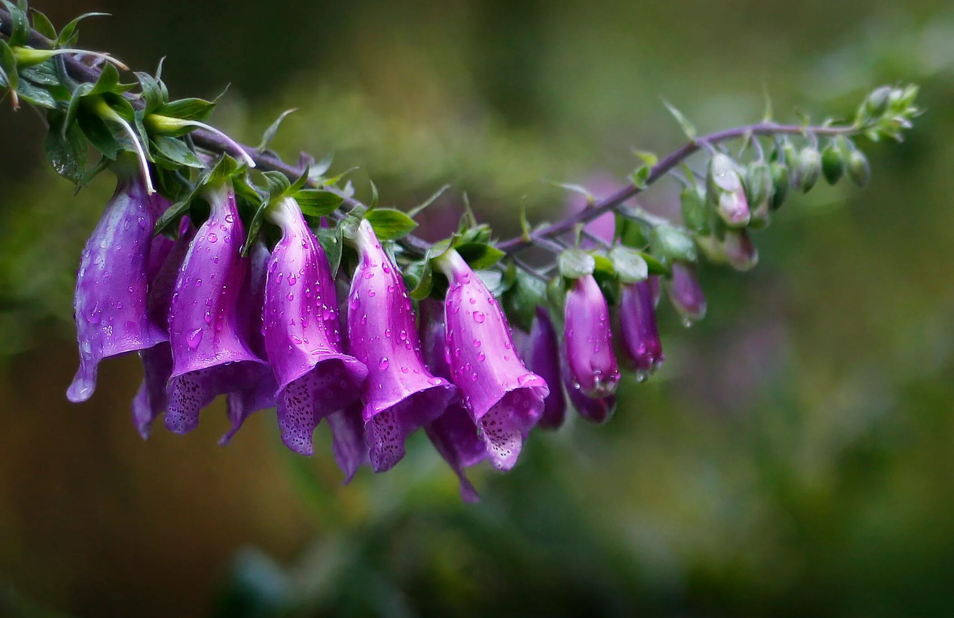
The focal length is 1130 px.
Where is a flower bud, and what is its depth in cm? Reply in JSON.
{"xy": [589, 340], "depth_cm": 22.6}
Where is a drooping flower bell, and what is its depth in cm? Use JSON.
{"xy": [304, 331], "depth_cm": 20.4}
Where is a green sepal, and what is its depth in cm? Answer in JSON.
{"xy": [66, 148], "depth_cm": 19.9}
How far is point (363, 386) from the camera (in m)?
0.210
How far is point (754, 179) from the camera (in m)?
0.245
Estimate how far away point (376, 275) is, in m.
0.211
